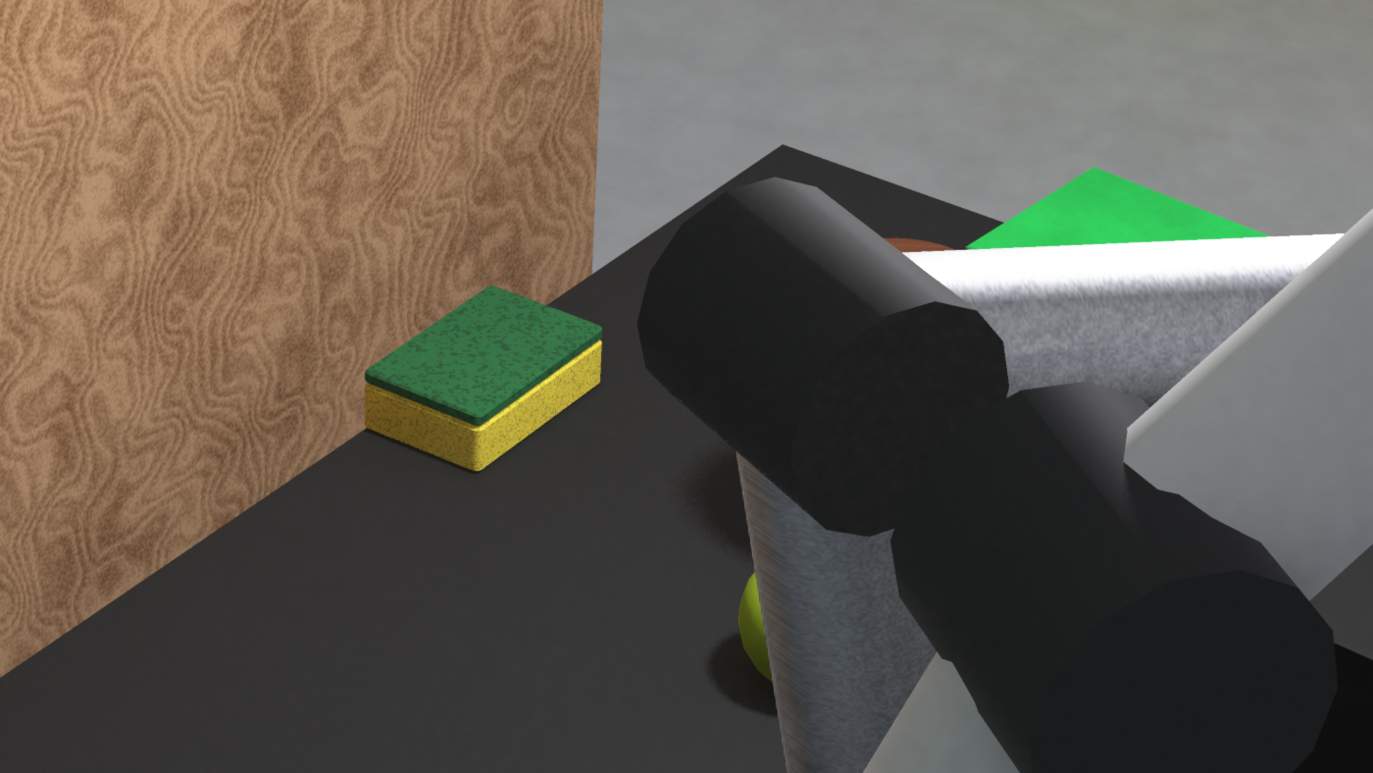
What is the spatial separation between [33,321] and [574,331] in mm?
235

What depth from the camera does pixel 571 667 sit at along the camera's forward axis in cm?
166.1

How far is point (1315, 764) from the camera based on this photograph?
152.5 centimetres

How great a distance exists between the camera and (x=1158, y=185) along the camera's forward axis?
3.432 m

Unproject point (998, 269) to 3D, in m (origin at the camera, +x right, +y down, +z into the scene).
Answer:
(0.073, -0.027, 0.975)

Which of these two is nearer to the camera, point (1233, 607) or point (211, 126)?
point (1233, 607)

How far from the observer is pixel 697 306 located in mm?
963

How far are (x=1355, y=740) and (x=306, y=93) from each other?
2.054ft

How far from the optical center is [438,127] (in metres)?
2.001

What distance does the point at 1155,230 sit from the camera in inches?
72.65

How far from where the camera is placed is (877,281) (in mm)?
945

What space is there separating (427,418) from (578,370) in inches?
3.14

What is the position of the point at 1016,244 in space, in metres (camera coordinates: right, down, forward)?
(0.145, -0.062, 1.828)

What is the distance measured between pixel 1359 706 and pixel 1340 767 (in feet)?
0.094

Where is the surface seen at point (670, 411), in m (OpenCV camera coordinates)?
(-0.007, 0.011, 1.831)

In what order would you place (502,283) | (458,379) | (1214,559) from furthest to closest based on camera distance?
(502,283)
(458,379)
(1214,559)

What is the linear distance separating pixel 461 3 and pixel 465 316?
21.2 centimetres

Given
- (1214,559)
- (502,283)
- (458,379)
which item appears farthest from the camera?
(502,283)

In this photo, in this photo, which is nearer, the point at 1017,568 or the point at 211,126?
the point at 1017,568

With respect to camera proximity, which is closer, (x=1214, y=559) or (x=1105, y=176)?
(x=1214, y=559)

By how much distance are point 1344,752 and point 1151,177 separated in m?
1.960

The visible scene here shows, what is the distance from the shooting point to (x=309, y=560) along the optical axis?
171.8 cm

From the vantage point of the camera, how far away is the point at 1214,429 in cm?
75.7
